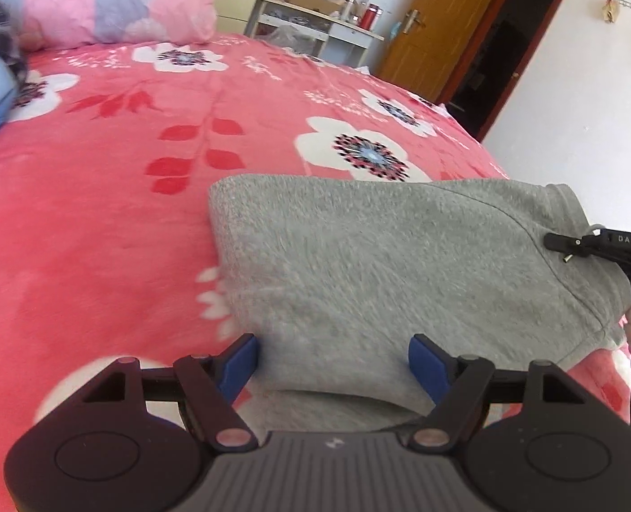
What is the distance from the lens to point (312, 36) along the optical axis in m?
1.774

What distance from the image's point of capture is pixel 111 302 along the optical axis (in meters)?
0.185

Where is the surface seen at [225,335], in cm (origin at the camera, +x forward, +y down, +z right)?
(20.2, 5.0, -5.7)

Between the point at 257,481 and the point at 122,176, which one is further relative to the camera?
the point at 122,176

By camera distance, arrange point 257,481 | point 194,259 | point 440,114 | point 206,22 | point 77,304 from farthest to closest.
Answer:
point 440,114 → point 206,22 → point 194,259 → point 77,304 → point 257,481

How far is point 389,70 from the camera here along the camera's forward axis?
209.5 centimetres

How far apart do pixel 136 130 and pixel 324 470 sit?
418 mm

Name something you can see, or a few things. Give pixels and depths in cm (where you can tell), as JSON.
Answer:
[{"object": "wooden door", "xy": [446, 26], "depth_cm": 194.4}, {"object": "grey fleece garment", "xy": [375, 264]}, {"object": "pink flowered bed", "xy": [106, 188], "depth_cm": 25.8}]

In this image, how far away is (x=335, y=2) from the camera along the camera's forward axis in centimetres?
168.4

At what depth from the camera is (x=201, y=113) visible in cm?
43.4

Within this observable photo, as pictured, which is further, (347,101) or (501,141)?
(501,141)

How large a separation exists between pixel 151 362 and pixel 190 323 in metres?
0.039

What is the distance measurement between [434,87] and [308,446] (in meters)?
2.819

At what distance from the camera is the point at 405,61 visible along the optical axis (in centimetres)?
207.6

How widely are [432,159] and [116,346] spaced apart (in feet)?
2.090

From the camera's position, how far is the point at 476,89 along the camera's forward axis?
254.5 cm

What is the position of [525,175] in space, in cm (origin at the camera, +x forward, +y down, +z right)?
(168.6, -49.0, 125.6)

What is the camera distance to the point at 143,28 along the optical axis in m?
0.584
